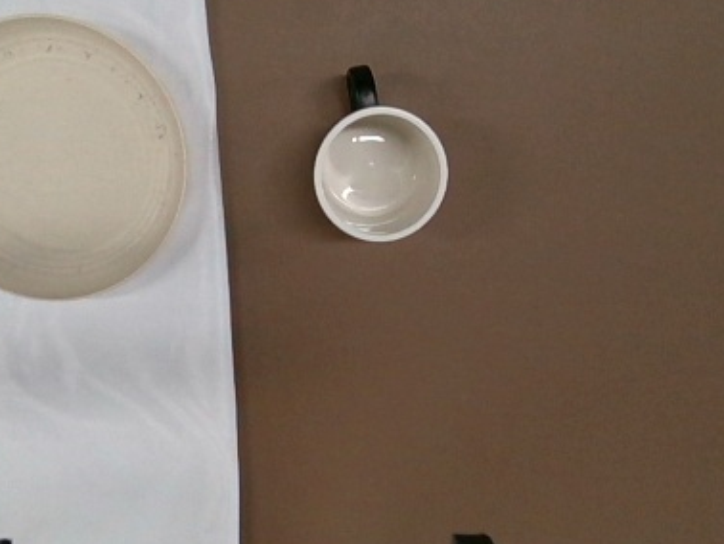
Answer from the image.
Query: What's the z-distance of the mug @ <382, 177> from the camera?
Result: Roughly 0.612 m.
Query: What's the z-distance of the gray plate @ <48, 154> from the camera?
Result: Roughly 0.582 m.
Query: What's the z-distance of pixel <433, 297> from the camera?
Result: Roughly 0.641 m.
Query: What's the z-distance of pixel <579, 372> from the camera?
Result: Roughly 0.663 m.
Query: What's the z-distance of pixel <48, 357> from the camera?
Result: Roughly 0.621 m.
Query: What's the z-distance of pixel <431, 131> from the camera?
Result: Roughly 0.612 m.
